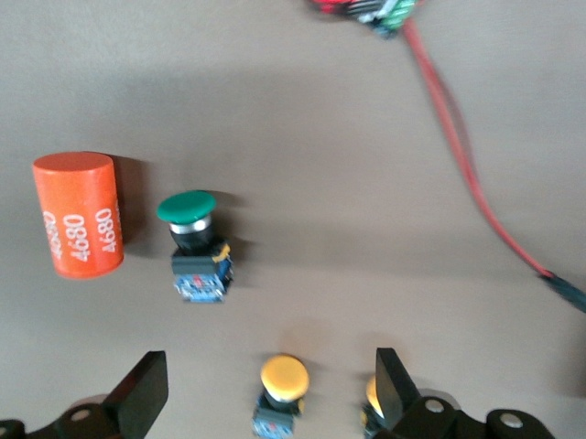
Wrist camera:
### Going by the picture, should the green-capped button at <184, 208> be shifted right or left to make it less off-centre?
right

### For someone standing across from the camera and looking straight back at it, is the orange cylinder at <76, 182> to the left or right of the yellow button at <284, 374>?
right

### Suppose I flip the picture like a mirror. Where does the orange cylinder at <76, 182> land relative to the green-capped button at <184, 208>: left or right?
right

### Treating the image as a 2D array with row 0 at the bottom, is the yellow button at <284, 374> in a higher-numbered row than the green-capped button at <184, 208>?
no

